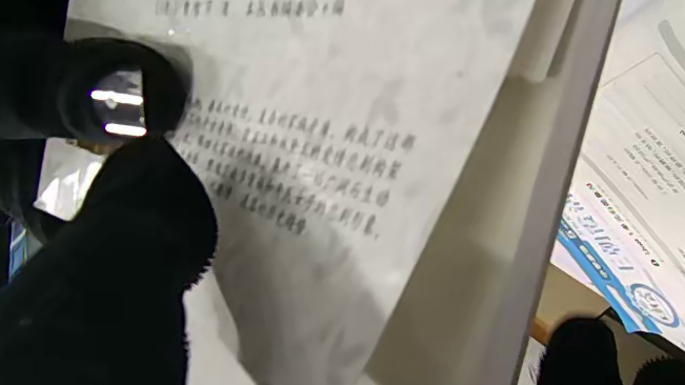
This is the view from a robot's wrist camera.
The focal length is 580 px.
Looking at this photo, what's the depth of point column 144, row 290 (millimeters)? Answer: 71
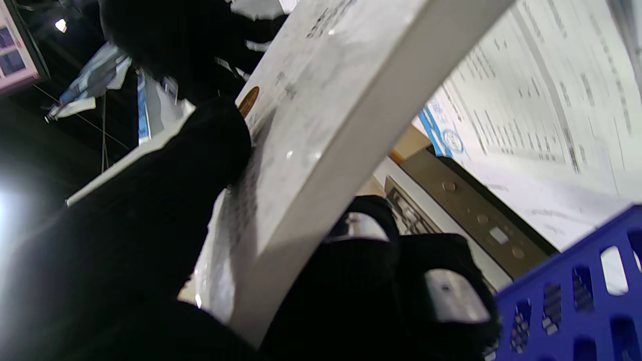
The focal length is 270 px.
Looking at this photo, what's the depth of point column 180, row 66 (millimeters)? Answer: 207
